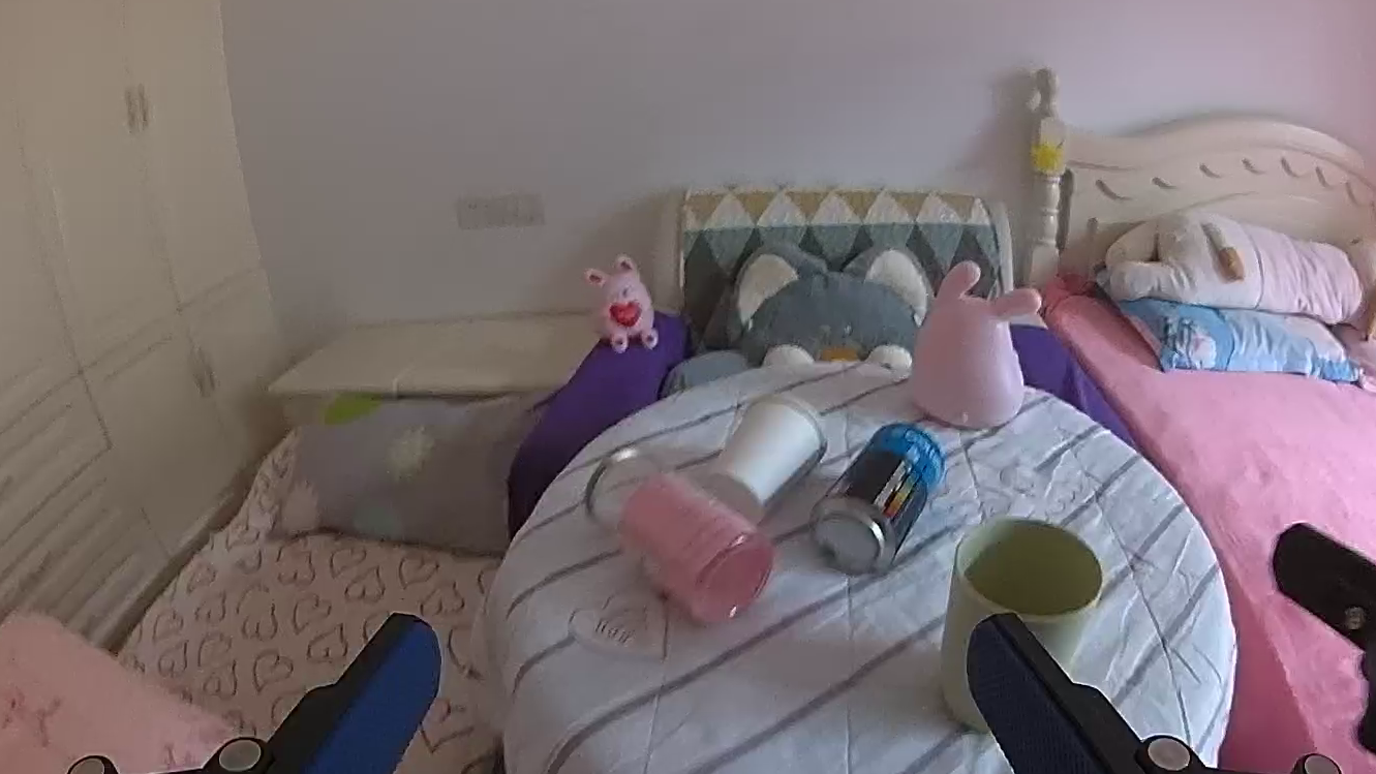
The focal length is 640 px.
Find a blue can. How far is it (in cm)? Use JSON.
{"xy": [879, 503], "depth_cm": 40.0}
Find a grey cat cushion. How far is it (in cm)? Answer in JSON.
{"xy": [816, 309], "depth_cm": 112.4}
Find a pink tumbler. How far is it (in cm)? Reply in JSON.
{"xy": [688, 545], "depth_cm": 37.9}
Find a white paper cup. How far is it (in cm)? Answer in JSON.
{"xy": [772, 441], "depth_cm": 47.6}
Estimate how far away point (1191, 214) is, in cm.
103.3
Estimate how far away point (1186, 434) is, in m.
0.772
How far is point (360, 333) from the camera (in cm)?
171.8
